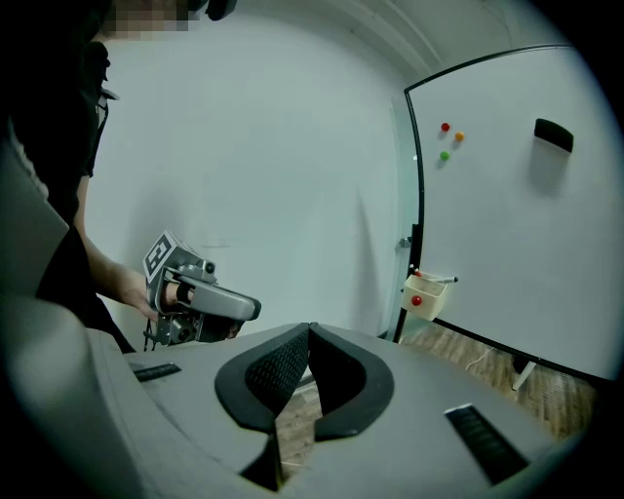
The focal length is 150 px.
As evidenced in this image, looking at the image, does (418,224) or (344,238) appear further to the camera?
(344,238)

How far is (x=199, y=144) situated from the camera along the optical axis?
451 millimetres

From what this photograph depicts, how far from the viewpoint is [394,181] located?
105.7cm

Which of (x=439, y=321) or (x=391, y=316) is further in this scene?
(x=391, y=316)

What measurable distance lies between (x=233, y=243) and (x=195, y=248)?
0.160m

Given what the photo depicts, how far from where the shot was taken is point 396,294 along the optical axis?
47.89 inches

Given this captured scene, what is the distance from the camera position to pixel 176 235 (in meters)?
0.465

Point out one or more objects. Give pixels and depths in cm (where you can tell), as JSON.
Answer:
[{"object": "whiteboard marker", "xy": [440, 281], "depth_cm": 37.1}, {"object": "black eraser", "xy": [554, 135]}, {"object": "small cream tray", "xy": [425, 294], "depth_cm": 34.9}]

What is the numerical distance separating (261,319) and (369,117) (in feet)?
5.029

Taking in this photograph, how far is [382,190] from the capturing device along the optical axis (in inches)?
39.01

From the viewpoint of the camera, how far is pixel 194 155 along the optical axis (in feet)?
1.480

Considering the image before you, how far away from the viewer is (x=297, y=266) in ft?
2.428

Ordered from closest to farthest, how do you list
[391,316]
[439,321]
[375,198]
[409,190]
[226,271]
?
[439,321]
[226,271]
[375,198]
[409,190]
[391,316]

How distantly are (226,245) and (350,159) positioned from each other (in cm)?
84.3

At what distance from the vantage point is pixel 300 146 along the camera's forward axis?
2.177ft

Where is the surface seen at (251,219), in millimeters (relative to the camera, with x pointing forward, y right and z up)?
(606, -264, 123)

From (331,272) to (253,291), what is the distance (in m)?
0.438

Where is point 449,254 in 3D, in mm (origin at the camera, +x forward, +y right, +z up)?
(360, 429, -21)
